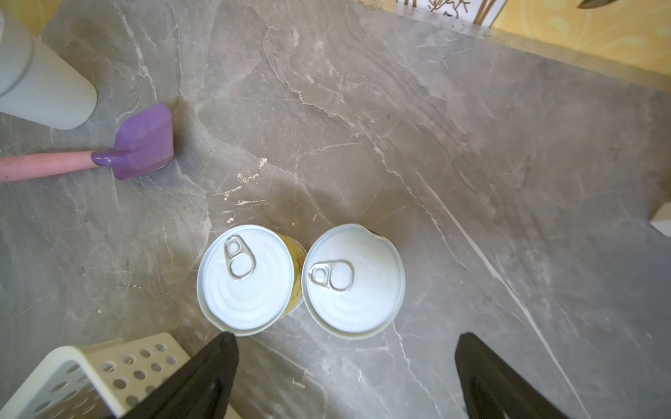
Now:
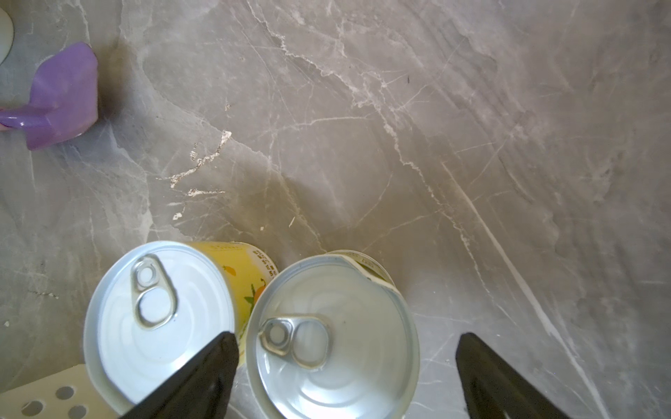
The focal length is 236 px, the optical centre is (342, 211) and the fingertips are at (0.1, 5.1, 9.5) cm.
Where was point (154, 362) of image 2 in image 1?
[243, 300]
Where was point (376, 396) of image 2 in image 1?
[382, 304]
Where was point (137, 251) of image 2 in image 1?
[225, 235]
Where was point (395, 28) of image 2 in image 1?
[376, 83]
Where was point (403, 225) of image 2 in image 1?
[392, 213]
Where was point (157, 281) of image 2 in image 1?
[241, 250]
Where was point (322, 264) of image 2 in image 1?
[343, 231]
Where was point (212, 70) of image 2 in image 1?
[250, 116]
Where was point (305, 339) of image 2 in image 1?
[337, 276]
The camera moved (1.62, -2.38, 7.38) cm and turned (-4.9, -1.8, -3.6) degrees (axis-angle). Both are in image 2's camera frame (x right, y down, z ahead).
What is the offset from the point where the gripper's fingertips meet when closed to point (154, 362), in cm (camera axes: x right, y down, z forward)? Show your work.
In image 1: (243, 300)
Lens distortion: small
Without the rotation = (243, 300) rotated by (4.9, 1.8, 3.6) degrees = (250, 271)
Disparity in x = 250 - 154 = 96 px
Pixels from centre = 250 - 342 = -92 px
Depth = (focal length * move right - pixels from centre * move ahead) / disparity = (236 * 1.62 - (-92) * 7.38) / 96 = (382.32 - (-678.96)) / 96 = 1061.28 / 96 = 11.1 cm
Right of the camera ~ -8.9 cm
Down from the camera ~ 6.7 cm
From the fingertips = (right, down, depth) - fingertips = (-8.9, 6.7, 11.1) - (0.1, 5.1, 9.5) = (-9.0, 1.6, 1.6) cm
Would closing now pinch that exact spot? no
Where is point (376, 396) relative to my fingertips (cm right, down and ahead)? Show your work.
In image 1: (382, 304)
Lens distortion: small
Without the rotation = (382, 304) rotated by (4.9, 1.8, 3.6) degrees = (383, 284)
Disparity in y = 284 - 396 = -112 px
Pixels from centre = 284 - 211 = 73 px
Depth = (focal length * move down - pixels from centre * move ahead) / disparity = (236 * (-2.38) - 73 * 7.38) / (-112) = (-561.68 - 538.74) / (-112) = -1100.42 / (-112) = 9.8 cm
Right of the camera ~ 1.4 cm
Down from the camera ~ 7.2 cm
From the fingertips = (right, down, depth) - fingertips = (1.4, 7.2, 9.8) - (0.1, 5.1, 9.5) = (1.3, 2.1, 0.3) cm
Would closing now pinch that exact spot? no
